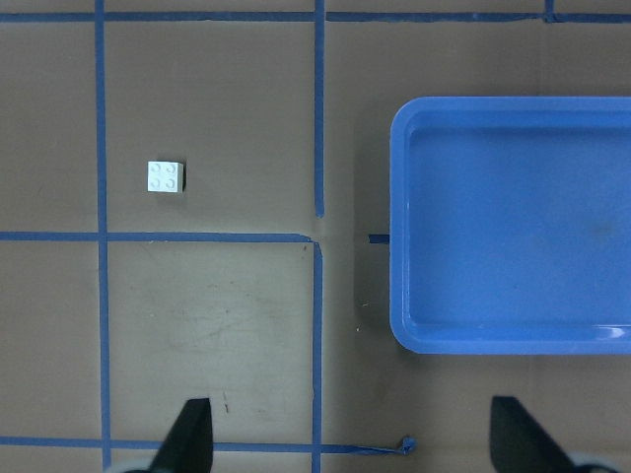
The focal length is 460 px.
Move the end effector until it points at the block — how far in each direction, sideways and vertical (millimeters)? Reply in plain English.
It needs 180 millimetres left and 88 millimetres up.
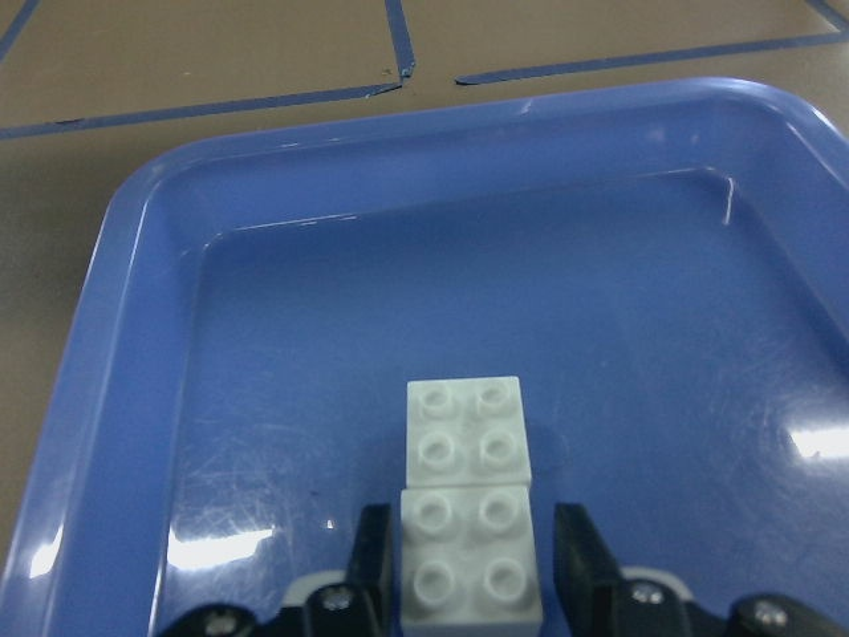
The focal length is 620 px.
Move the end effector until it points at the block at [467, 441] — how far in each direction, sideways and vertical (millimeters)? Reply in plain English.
It needs 1 millimetre left and 24 millimetres up.
